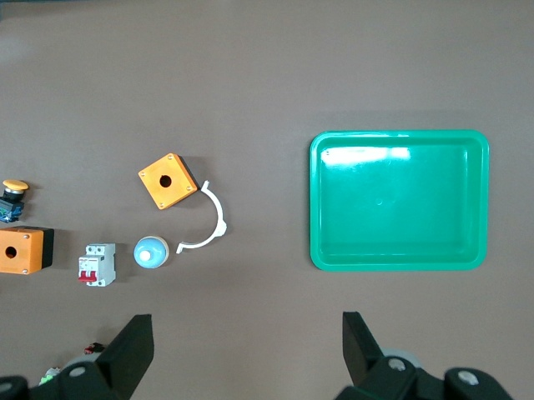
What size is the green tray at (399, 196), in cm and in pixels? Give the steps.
Real size ≈ 33.1 cm
Opposite edges: (310, 201), (487, 199)
Size in the image = √((487 − 310)² + (201 − 199)²) = 177 px
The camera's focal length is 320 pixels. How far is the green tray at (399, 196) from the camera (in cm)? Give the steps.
Distance = focal length × real size ÷ size in the image = 320 × 33.1 ÷ 177 = 59.8 cm
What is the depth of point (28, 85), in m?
0.627
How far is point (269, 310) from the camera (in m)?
0.648
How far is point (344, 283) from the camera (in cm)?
64.1
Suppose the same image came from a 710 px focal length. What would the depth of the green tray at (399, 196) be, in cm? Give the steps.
Distance = focal length × real size ÷ size in the image = 710 × 33.1 ÷ 177 = 132.8 cm
